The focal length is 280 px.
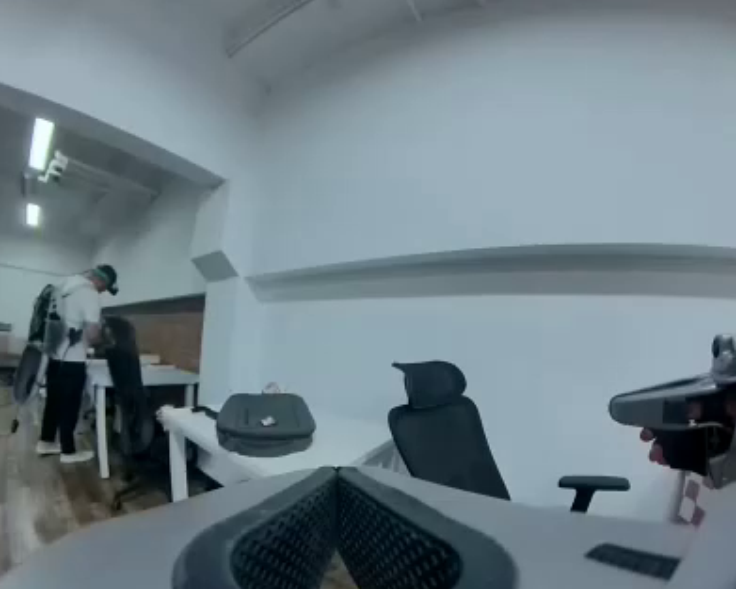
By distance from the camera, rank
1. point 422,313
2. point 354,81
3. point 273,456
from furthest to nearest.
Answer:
point 354,81 > point 422,313 > point 273,456

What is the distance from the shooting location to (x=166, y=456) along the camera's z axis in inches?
47.07

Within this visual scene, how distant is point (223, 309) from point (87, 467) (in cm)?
158.1

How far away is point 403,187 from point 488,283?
0.570m

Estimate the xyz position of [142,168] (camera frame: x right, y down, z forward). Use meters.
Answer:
(-2.685, -1.639, 2.738)

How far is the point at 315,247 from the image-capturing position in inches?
57.68

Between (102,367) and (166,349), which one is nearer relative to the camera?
(102,367)

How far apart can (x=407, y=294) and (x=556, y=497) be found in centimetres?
109.6

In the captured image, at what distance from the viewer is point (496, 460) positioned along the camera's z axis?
1.025 meters

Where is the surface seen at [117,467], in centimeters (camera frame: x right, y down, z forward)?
(-178.6, 121.7, 134.2)

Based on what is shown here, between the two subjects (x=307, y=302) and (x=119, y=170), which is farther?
(x=119, y=170)

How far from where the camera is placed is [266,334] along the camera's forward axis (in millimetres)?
1737

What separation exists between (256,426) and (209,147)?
1.710 m

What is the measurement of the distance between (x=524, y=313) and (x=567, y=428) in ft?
1.603

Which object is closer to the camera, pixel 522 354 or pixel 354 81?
pixel 522 354

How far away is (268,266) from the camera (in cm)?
160.8

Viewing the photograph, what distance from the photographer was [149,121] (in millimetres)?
1209

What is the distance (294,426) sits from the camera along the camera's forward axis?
834 millimetres

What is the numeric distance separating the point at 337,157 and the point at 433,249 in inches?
31.40

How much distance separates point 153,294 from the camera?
2.427 meters

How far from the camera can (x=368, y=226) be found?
1.337 metres

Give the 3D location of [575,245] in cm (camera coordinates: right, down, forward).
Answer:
(75.8, -19.3, 94.5)

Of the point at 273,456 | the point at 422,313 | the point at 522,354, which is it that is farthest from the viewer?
the point at 422,313
